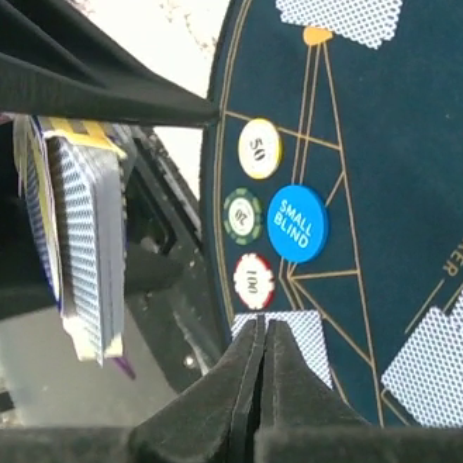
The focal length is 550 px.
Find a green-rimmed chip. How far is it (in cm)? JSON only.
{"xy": [242, 214], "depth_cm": 39.7}
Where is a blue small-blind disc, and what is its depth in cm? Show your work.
Position in the image: (297, 220)
Edge pixels: (297, 185), (297, 263)
Apparent size = 263 - 185 = 78 px
Physical size: about 5.1 cm
Distance from the camera = focal length * physical size / apparent size = 550 * 5.1 / 78 = 36.0 cm
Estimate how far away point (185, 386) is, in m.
0.48
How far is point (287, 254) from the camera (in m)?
0.37
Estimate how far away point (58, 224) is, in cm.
16.6
